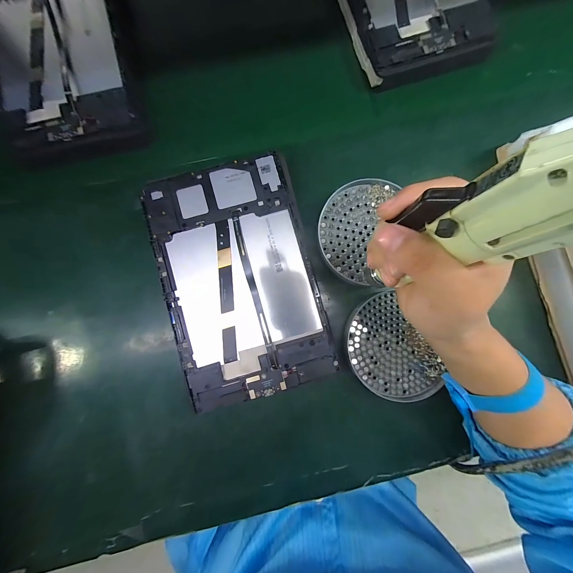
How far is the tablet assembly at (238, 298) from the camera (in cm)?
25.6
